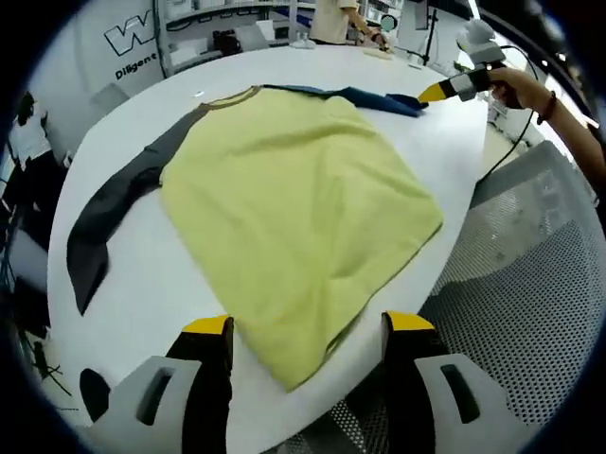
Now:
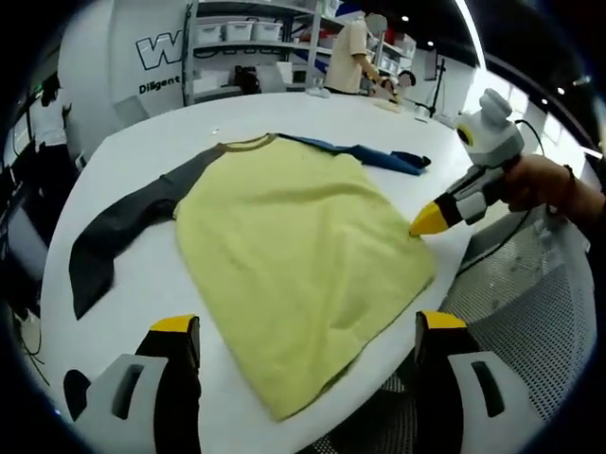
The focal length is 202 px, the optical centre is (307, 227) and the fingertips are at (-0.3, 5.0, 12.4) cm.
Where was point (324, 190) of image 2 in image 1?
[317, 132]
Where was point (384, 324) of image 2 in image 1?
[390, 275]
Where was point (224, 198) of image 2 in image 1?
[211, 154]
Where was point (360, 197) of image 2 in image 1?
[356, 136]
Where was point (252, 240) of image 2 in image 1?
[244, 193]
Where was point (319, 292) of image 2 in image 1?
[319, 241]
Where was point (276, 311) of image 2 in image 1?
[275, 266]
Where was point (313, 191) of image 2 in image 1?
[306, 134]
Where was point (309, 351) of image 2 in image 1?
[314, 309]
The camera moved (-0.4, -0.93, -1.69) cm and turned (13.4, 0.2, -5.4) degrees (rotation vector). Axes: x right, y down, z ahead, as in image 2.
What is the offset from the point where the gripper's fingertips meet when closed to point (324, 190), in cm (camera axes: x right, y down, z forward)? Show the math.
In image 1: (317, 132)
Lens distortion: small
Corrected for the turn = (317, 132) rotated by (-13.4, -0.2, 5.4) degrees = (322, 186)
Shift in y = 186 − 190 = -4 px, too small to triangulate
Depth ≈ 27.5 cm
Right of the camera = (x − centre x) × depth / focal length = (324 − 307) × 27.5 / 202 = 2.3 cm
Down from the camera = (y − centre y) × depth / focal length = (190 − 227) × 27.5 / 202 = -5.0 cm
From the fingertips = (right, down, depth) − fingertips = (2.3, -5.0, 27.5) − (-0.3, 5.0, 12.4) = (2.6, -10.0, 15.1) cm
Between the fingers? no
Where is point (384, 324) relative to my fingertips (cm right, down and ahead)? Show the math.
In image 1: (390, 275)
Lens distortion: too large to triangulate
Depth ≈ 15.8 cm
Right of the camera ≈ 7.0 cm
Down from the camera ≈ 8.9 cm
From the fingertips = (right, down, depth) − fingertips = (7.0, 8.9, 15.8) − (-0.3, 5.0, 12.4) = (7.3, 3.9, 3.4) cm
Between the fingers? no
